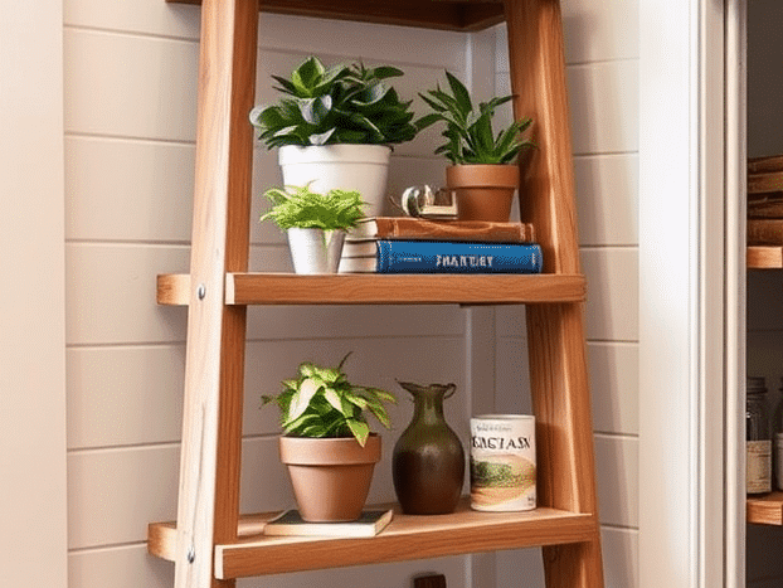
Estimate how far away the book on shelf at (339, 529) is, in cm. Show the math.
Endpoints: (264, 526), (391, 521)
Actual size: about 15.2 cm
Apparent size = sqrt((391 - 264)^2 + (526 - 521)^2) = 127 px
Focal length: about 1830 px
Distance = focal length * actual size / apparent size = 1830 * 15.2 / 127 = 219.0 cm
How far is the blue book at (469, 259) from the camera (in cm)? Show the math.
Endpoints: (376, 256), (543, 256)
Actual size: about 20.8 cm
Apparent size = 543 - 376 = 167 px
Distance = focal length * actual size / apparent size = 1830 * 20.8 / 167 = 227.9 cm
